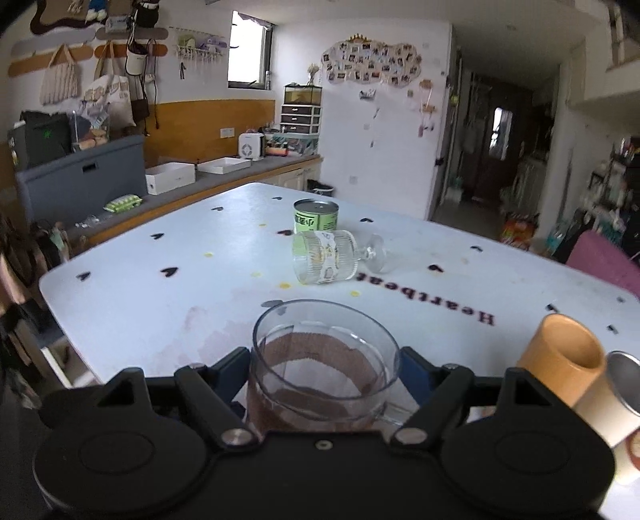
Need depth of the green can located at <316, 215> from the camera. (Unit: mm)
450

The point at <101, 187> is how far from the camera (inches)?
44.5

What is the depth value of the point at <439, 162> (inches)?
94.1

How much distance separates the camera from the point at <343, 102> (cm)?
238.7

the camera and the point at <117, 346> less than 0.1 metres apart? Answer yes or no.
No

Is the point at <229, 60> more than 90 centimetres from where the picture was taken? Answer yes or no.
Yes

